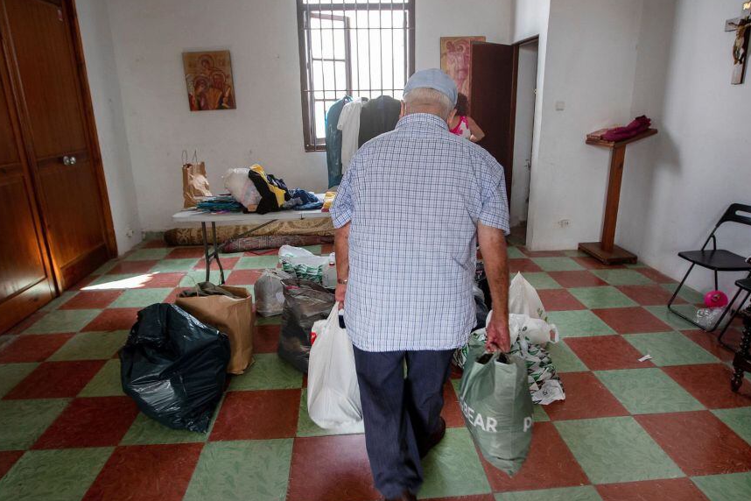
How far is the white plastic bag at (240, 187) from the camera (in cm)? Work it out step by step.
Edge pixels: (233, 168), (251, 212)
True size ≈ 31.7 cm
Apparent size = √((251 − 233)² + (212 − 168)²) = 48 px
Focal length ≈ 480 px
Distance = focal length × true size / apparent size = 480 × 31.7 / 48 = 317.0 cm
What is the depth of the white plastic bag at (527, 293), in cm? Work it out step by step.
Edge pixels: (520, 272), (520, 314)
True size ≈ 25.0 cm
Apparent size = 314 − 272 = 42 px
Distance = focal length × true size / apparent size = 480 × 25.0 / 42 = 285.7 cm
